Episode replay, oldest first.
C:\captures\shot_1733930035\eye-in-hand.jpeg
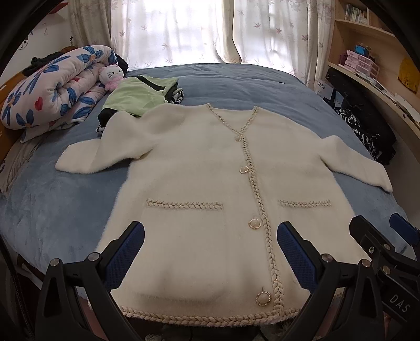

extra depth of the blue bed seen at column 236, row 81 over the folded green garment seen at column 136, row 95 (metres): 0.235
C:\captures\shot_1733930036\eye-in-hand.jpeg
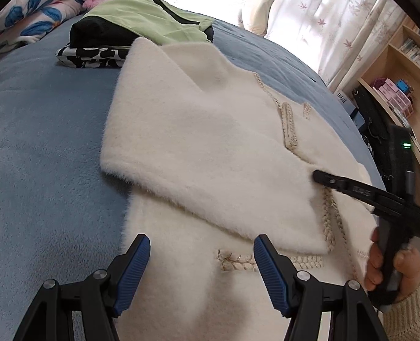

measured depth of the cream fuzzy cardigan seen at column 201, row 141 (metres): 0.183
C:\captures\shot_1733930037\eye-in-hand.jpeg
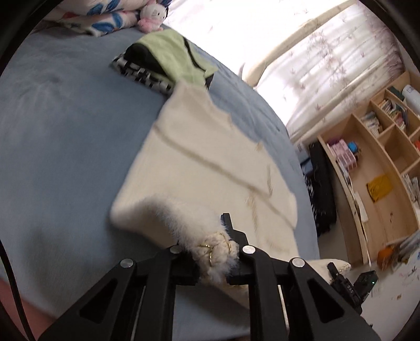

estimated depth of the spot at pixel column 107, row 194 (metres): 0.175
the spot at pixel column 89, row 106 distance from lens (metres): 0.203
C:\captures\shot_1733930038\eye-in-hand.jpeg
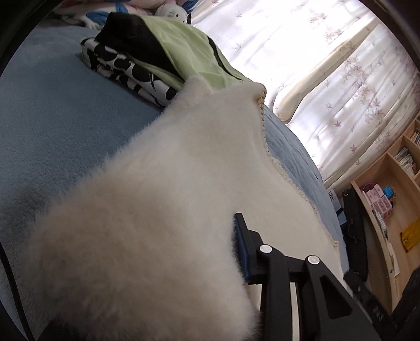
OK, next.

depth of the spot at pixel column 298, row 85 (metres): 0.841
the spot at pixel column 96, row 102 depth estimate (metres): 0.124
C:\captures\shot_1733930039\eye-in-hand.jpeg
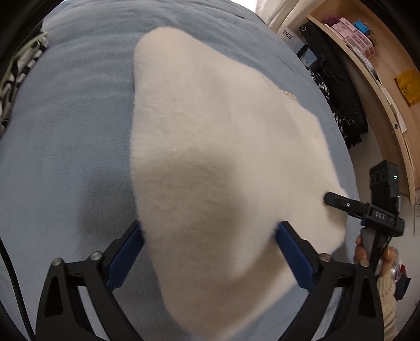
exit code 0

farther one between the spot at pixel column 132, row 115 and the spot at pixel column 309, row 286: spot at pixel column 132, row 115
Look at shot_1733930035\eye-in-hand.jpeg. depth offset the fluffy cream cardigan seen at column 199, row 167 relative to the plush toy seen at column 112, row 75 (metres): -0.301
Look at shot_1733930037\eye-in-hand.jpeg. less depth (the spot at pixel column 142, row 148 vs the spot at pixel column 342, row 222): spot at pixel column 142, row 148
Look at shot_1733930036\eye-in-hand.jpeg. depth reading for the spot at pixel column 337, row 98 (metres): 1.150
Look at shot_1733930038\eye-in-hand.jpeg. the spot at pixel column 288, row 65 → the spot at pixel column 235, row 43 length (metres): 0.378
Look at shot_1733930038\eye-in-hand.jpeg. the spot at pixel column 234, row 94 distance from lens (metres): 0.189
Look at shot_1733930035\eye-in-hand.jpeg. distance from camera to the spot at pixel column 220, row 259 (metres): 0.221
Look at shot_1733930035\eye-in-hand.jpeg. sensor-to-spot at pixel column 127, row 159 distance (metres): 0.385
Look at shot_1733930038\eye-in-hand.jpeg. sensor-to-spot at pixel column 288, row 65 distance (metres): 0.801
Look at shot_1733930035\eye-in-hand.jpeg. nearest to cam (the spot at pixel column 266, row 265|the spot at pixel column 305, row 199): spot at pixel column 266, row 265
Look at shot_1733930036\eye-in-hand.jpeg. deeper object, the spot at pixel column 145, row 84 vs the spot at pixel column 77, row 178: spot at pixel column 145, row 84
